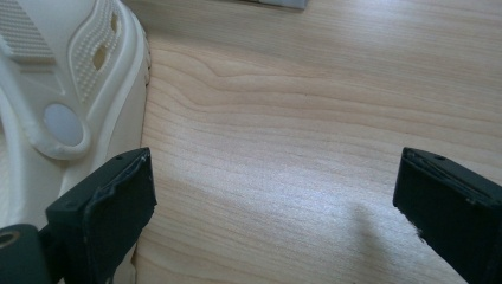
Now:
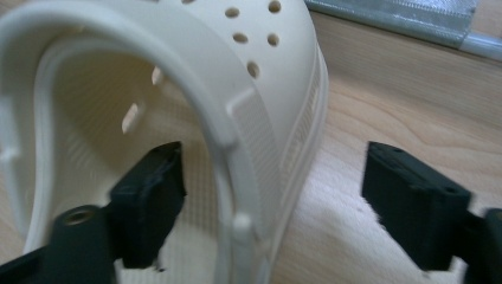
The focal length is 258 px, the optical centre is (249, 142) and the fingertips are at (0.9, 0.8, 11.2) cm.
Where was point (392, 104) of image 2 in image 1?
[199, 50]
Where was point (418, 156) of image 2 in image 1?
[211, 87]
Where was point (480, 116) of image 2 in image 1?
[267, 49]
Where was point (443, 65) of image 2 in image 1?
[247, 16]
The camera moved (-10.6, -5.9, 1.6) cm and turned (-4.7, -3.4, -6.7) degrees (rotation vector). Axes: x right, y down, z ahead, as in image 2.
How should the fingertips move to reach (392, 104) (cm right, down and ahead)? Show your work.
Match in image 1: (199, 50)
Lens distortion: small
Without the rotation = (199, 50) rotated by (4.7, 3.4, 6.7) degrees = (226, 22)
Disparity in x = 226 - 392 = -166 px
Pixels from centre = 226 - 249 = -23 px
Depth = (focal length × move right - pixels from centre × move ahead) / disparity = (258 × (-10.6) - (-23) × 1.6) / (-166) = (-2734.8 - (-36.8)) / (-166) = -2698 / (-166) = 16.3 cm
Right of the camera = (x - centre x) × depth / focal length = (392 - 249) × 16.3 / 258 = 9.0 cm
Down from the camera = (y - centre y) × depth / focal length = (104 - 142) × 16.3 / 258 = -2.4 cm
Offset = (right, down, depth) - fingertips = (9.0, -2.4, 16.3) - (0.9, 0.8, 11.2) = (8.1, -3.2, 5.1) cm
If I closed now, would that point be between the fingertips? no
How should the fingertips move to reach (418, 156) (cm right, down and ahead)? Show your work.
Match in image 1: (211, 87)
Lens distortion: small
Without the rotation = (211, 87) rotated by (4.7, 3.4, 6.7) degrees = (234, 62)
Disparity in x = 234 - 418 = -184 px
Pixels from centre = 234 - 249 = -15 px
Depth = (focal length × move right - pixels from centre × move ahead) / disparity = (258 × (-10.6) - (-15) × 1.6) / (-184) = (-2734.8 - (-24)) / (-184) = -2710.8 / (-184) = 14.7 cm
Right of the camera = (x - centre x) × depth / focal length = (418 - 249) × 14.7 / 258 = 9.6 cm
Down from the camera = (y - centre y) × depth / focal length = (156 - 142) × 14.7 / 258 = 0.8 cm
Offset = (right, down, depth) - fingertips = (9.6, 0.8, 14.7) - (0.9, 0.8, 11.2) = (8.7, 0.0, 3.5) cm
If I closed now, would that point be between the fingertips? no
